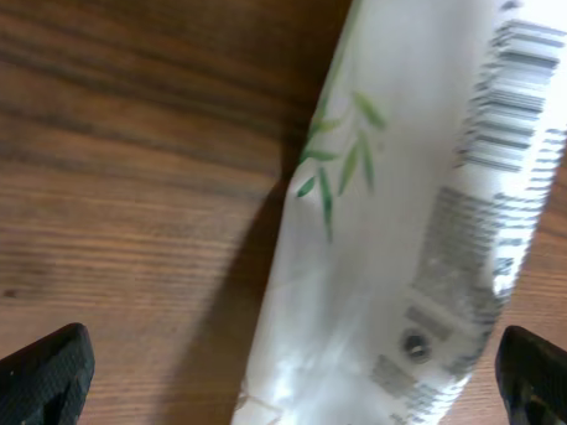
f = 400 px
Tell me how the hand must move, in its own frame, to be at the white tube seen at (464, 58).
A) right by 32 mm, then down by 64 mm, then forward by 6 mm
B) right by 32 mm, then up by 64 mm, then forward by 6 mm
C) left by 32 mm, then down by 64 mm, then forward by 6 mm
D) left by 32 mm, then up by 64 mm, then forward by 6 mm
B
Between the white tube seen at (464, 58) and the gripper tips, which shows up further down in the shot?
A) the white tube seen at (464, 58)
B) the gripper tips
B
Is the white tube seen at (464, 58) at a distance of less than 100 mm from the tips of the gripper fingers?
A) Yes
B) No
A
